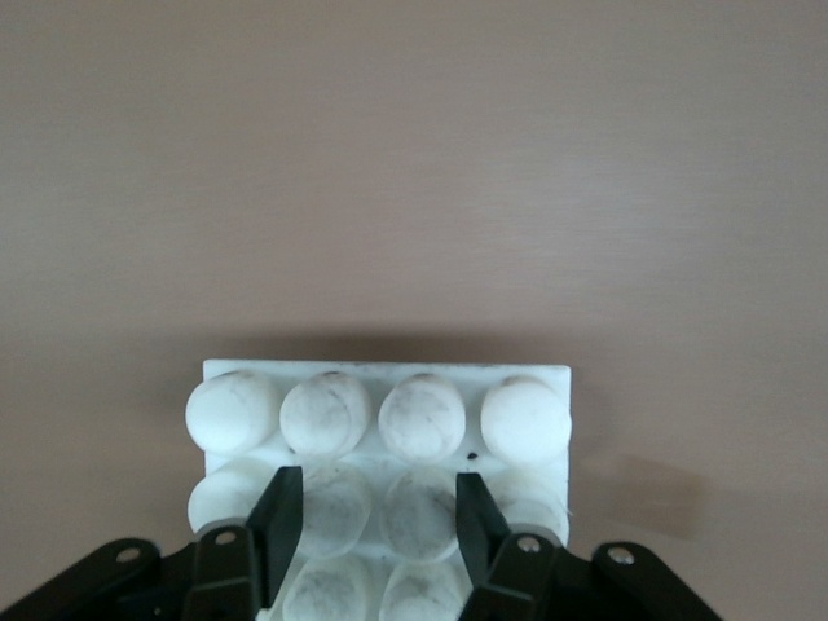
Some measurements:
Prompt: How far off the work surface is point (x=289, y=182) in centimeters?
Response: 0.0 centimetres

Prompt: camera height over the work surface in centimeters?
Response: 17.2 centimetres

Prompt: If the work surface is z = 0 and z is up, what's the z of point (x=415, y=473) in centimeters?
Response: 2.3 centimetres

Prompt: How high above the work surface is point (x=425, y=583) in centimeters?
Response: 3.4 centimetres

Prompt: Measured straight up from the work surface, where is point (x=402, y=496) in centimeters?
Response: 2.8 centimetres

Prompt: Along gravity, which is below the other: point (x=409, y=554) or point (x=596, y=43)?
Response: Point (x=596, y=43)

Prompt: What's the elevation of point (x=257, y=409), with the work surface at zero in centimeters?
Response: 2.8 centimetres

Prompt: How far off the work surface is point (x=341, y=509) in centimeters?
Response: 3.0 centimetres

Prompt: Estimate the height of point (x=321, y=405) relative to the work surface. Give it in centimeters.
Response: 3.1 centimetres

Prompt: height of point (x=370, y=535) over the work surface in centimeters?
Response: 2.0 centimetres

